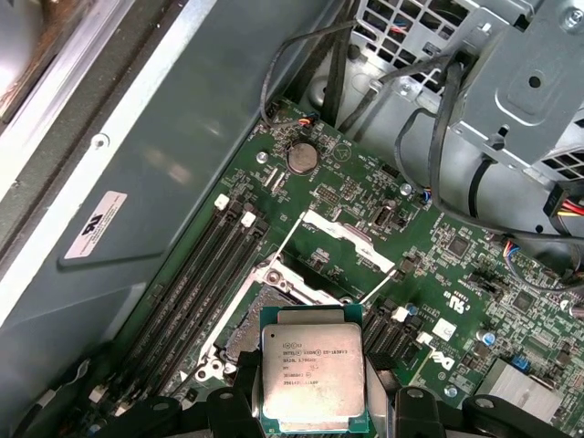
[request] Depth of the cpu cover at (340, 229) from the viewer in mm? A rough figure will do.
[reply] 247
[request] Give the 3D distance separating the cpu cover at (340, 229) and the point at (500, 224). Measure in mm. A rough figure will do.
[reply] 119
[request] nearer the camera? the point at (312, 197) or the point at (443, 73)
[reply] point at (443, 73)
[request] Between the point at (443, 73) and the point at (470, 161), what's the distance in mm? A rough figure will do.
[reply] 79
[request] Tell me the distance from the viewpoint to the point at (470, 161). Measure in mm. A rough figure will do.
[reply] 257
[request] How much distance separates the camera from the point at (532, 196) in mm? A rough figure will do.
[reply] 260
[request] How far off is the point at (500, 224) from whoever took this picture in mm? A rough figure will do.
[reply] 260
[request] Is the point at (423, 99) less than 500 mm out from the lens? Write 1 for yes and 0 for no.
[reply] 1
